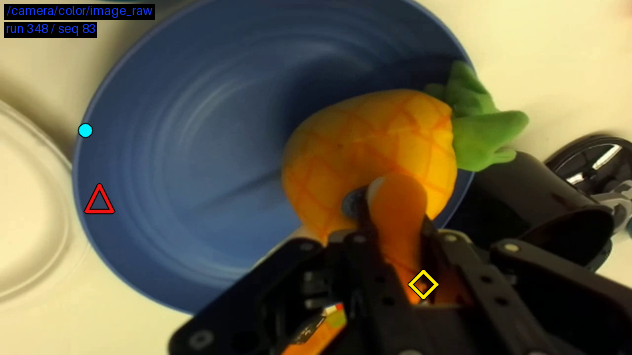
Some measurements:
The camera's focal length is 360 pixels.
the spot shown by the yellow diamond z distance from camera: 136 mm
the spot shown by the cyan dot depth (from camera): 173 mm
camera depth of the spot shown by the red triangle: 204 mm
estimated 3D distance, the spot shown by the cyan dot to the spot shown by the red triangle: 48 mm
